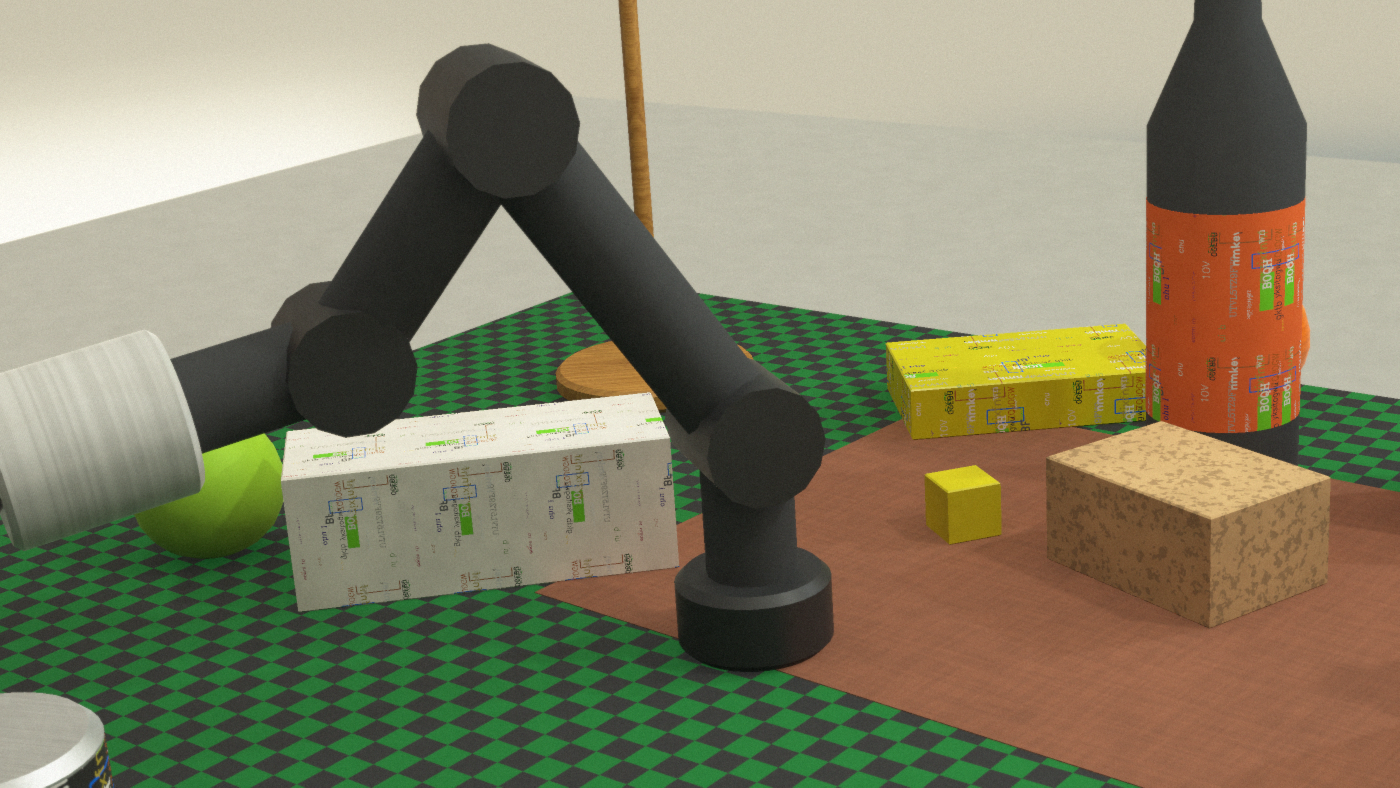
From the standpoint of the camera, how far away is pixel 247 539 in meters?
1.052

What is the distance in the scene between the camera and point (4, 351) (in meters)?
4.558

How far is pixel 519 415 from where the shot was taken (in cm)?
103.9

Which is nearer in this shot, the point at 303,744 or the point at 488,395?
the point at 303,744

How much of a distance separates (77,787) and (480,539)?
1.246 ft

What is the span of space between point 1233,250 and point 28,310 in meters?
4.286

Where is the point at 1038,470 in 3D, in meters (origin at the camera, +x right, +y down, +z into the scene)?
(0.179, 0.041, 1.111)

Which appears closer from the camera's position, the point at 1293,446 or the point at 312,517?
the point at 312,517

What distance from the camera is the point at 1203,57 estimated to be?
99.4 cm

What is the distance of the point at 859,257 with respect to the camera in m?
4.855

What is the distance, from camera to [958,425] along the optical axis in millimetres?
1167

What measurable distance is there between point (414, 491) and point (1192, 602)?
14.13 inches

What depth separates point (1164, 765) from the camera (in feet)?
2.629

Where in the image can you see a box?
(1188, 522)

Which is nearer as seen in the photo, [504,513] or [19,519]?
[19,519]

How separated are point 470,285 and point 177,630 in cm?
388.2

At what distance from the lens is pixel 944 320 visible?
4325mm

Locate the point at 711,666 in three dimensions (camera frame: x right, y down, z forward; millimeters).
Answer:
(5, 118, 908)
